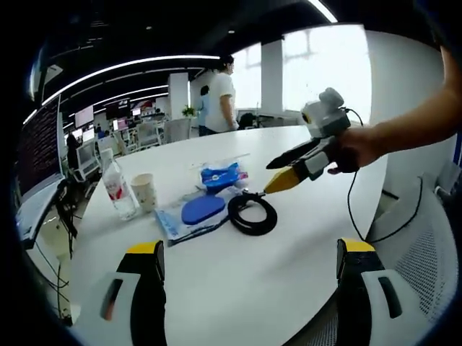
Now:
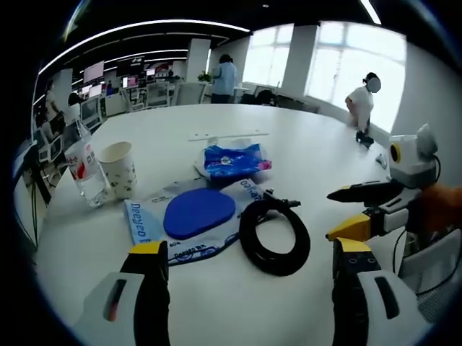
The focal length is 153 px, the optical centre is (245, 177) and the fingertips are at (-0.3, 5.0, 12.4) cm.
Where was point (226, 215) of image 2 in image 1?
[219, 207]
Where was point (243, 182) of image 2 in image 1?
[229, 188]
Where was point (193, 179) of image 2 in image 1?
[196, 192]
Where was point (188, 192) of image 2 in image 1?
[194, 199]
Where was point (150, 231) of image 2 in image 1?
[173, 223]
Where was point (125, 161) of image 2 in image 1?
[150, 184]
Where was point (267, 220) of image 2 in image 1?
[247, 208]
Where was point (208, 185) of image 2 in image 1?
[206, 194]
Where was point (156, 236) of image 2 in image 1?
[177, 225]
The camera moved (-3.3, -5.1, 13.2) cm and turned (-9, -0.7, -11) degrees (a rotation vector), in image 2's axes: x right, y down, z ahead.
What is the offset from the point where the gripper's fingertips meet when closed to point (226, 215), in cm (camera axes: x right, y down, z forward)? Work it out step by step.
Same point in image 1: (219, 207)
Lens distortion: small
With the camera's turn undone = (219, 207) rotated by (9, 0.7, 11) degrees = (218, 177)
Shift in y = 177 − 215 = -38 px
Pixels from centre = 177 − 177 = 0 px
Depth = (focal length × move down − pixels from centre × move ahead) / shift = (153 × (-5.1) − 0 × 13.2) / (-38) = (-780.3 − 0) / (-38) = -780.3 / (-38) = 20.5 cm
Right of the camera = (x − centre x) × depth / focal length = (226 − 245) × 20.5 / 153 = -2.5 cm
Down from the camera = (y − centre y) × depth / focal length = (215 − 177) × 20.5 / 153 = 5.1 cm
From the fingertips = (right, down, depth) − fingertips = (-2.5, 5.1, 20.5) − (-0.3, 5.0, 12.4) = (-2.2, 0.1, 8.1) cm
Between the fingers? no
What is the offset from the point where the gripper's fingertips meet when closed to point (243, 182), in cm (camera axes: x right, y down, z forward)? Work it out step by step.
Same point in image 1: (229, 188)
Lens distortion: small
With the camera's turn undone = (229, 188) rotated by (9, 0.7, 11) degrees = (231, 161)
Shift in y = 161 − 182 = -21 px
Pixels from centre = 161 − 177 = -16 px
Depth = (focal length × move down − pixels from centre × move ahead) / shift = (153 × (-5.1) − (-16) × 13.2) / (-21) = (-780.3 − (-211.2)) / (-21) = -569.1 / (-21) = 27.1 cm
Right of the camera = (x − centre x) × depth / focal length = (243 − 245) × 27.1 / 153 = -0.4 cm
Down from the camera = (y − centre y) × depth / focal length = (182 − 177) × 27.1 / 153 = 0.9 cm
From the fingertips = (right, down, depth) − fingertips = (-0.4, 0.9, 27.1) − (-0.3, 5.0, 12.4) = (-0.1, -4.1, 14.7) cm
Between the fingers? no
